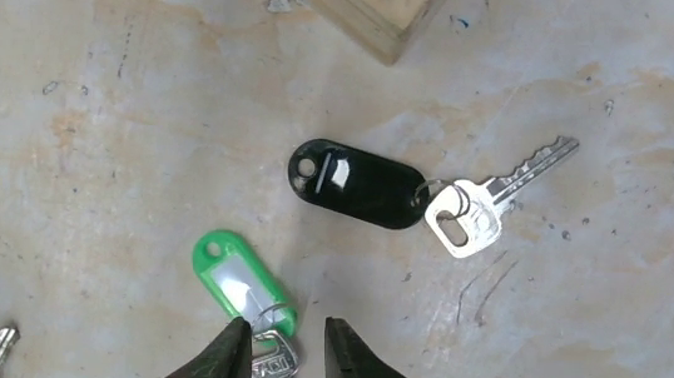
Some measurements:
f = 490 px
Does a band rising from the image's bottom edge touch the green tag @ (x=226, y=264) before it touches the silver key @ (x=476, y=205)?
yes
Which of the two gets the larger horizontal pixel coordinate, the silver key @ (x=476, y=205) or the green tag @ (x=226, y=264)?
the silver key
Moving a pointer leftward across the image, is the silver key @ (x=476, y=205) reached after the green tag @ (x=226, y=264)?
no
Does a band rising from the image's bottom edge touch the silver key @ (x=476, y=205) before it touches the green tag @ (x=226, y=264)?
no
